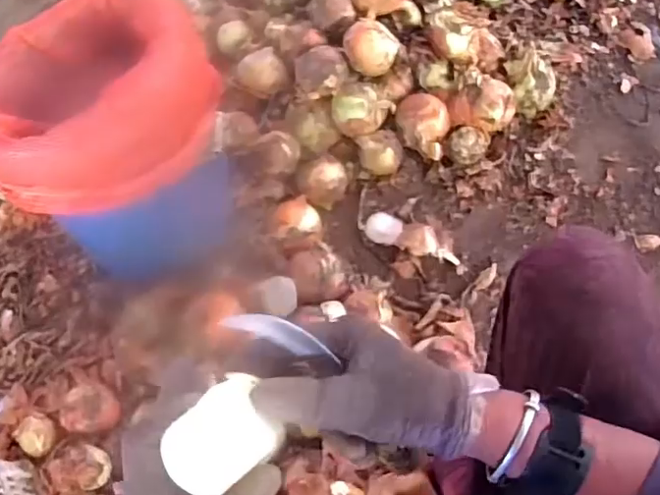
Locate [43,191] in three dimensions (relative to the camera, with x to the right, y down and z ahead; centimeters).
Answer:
(-34.1, -7.5, 67.1)

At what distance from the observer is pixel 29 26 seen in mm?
755

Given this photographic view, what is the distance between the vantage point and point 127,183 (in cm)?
68.9

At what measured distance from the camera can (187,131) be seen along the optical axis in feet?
2.31

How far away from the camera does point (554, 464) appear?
317 millimetres

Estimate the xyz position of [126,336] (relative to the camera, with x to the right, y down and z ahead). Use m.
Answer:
(-0.313, 0.136, 0.889)

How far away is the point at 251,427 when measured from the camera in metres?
0.32

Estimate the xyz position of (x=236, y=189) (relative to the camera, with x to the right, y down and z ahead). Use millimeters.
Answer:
(-135, -85, 879)

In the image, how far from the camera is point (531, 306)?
41.9 centimetres

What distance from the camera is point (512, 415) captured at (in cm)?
31.6

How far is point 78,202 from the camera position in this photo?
0.69 m

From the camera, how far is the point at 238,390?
1.066 ft
